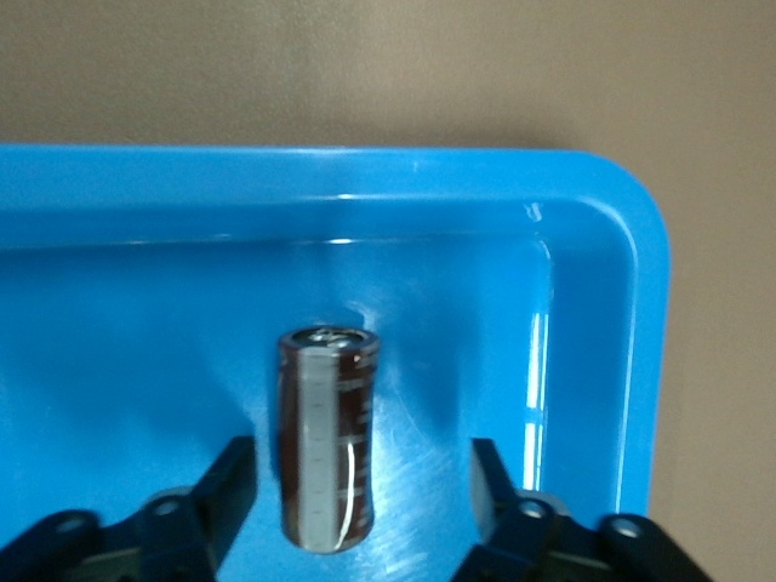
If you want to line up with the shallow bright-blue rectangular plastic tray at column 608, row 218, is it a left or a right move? right
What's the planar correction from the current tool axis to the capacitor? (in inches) 0.3 to the left / 1.0 up
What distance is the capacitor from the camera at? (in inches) 5.1
